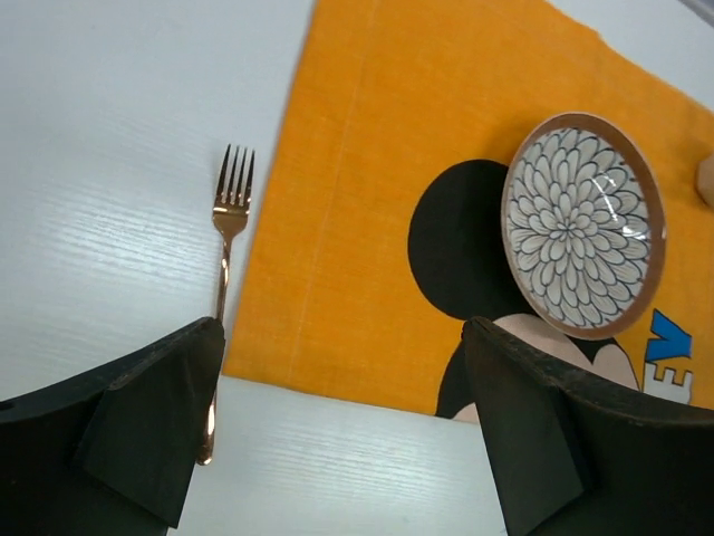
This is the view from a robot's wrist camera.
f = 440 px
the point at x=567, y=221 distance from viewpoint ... 41.3 cm
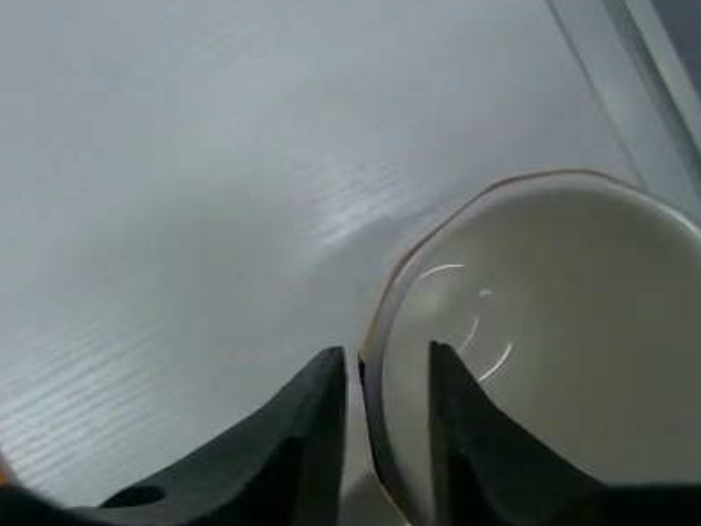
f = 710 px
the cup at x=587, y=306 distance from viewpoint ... 16.8 cm
